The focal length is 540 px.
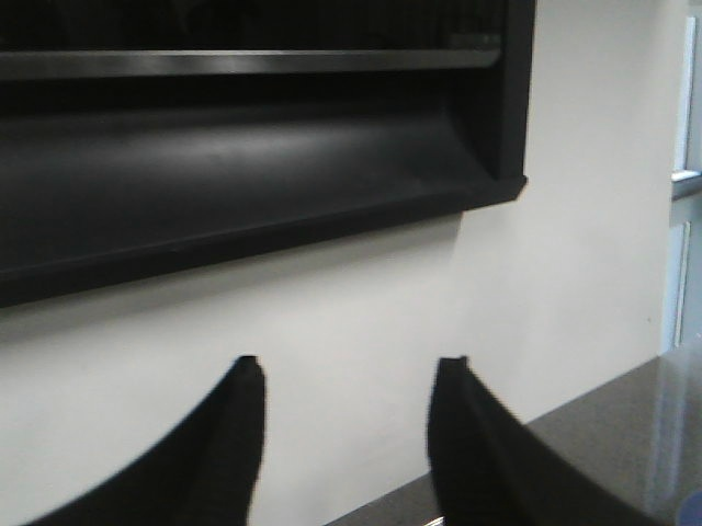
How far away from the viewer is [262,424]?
109 millimetres

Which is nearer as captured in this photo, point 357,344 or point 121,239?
point 121,239

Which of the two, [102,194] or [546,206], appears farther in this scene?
[546,206]

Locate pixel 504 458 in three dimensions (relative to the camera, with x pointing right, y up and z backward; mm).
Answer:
(22, -31, -78)

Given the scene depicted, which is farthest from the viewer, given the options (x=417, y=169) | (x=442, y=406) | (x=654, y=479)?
(x=654, y=479)

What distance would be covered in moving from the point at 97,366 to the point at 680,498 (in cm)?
56.9

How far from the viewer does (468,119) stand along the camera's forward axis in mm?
494

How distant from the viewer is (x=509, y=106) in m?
0.472

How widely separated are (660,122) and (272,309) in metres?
0.590

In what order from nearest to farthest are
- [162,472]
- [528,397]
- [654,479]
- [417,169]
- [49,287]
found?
[162,472] → [49,287] → [417,169] → [654,479] → [528,397]

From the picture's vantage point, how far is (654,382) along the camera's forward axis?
761mm

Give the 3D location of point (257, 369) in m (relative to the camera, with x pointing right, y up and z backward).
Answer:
(-0.019, -0.026, -0.108)

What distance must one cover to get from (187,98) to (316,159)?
0.102m

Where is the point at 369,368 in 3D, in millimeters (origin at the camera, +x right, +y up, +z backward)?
(17, -127, -537)

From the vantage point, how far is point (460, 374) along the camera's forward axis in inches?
3.99

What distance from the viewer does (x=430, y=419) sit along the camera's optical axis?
0.112 m

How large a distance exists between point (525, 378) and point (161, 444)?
66.3cm

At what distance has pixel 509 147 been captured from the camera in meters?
0.484

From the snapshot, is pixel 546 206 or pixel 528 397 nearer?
pixel 546 206

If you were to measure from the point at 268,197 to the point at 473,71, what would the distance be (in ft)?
0.738

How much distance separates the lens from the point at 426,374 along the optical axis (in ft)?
1.913

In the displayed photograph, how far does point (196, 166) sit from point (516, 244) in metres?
0.392

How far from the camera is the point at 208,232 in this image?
351 millimetres
